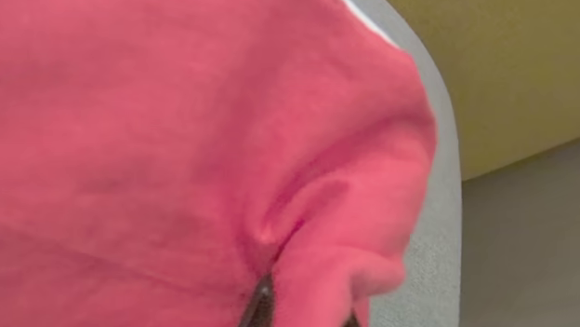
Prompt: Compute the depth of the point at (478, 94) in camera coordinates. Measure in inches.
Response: 18.1

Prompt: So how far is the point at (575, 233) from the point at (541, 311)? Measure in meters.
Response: 0.091

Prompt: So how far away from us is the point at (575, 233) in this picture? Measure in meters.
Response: 0.475

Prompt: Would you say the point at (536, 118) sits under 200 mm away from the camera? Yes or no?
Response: No

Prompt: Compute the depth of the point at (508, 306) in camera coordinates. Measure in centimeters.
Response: 50.8

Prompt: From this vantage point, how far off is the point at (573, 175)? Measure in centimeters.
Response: 50.0

